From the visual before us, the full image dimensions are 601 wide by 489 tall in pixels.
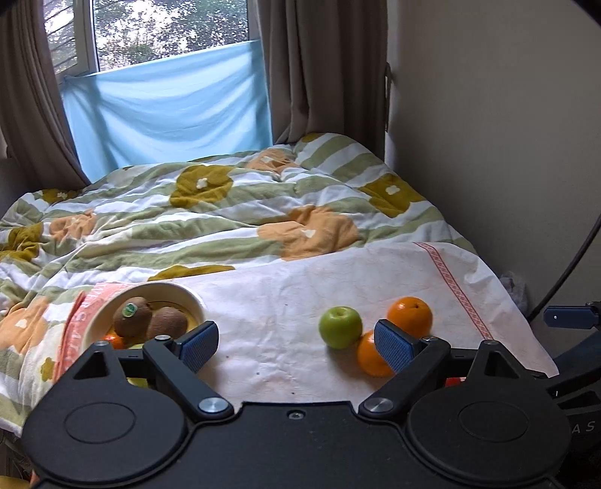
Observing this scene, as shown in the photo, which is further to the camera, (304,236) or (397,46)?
(397,46)

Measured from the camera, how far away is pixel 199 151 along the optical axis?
1403 mm

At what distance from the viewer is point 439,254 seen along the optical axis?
442 mm

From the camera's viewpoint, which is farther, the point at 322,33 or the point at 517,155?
the point at 322,33

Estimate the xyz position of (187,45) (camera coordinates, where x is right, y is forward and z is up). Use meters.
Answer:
(-0.563, 1.041, 1.109)

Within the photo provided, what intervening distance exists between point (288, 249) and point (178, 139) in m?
1.072

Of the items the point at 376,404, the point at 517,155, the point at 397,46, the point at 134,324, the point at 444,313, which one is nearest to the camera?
the point at 376,404

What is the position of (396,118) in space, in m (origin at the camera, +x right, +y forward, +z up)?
(0.509, 1.235, 0.726)

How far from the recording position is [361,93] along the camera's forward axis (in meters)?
1.215

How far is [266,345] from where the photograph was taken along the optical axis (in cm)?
34.2

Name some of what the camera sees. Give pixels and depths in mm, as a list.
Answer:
- loose apple (340,326): 311 mm
- bowl (187,296): 367 mm

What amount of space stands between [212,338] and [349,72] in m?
1.420

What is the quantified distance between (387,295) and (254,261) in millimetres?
405

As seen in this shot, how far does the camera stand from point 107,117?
112.8 centimetres

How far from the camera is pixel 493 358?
81 millimetres

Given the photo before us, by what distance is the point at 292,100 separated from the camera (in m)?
1.094

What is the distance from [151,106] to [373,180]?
1.199 metres

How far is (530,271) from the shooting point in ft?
2.159
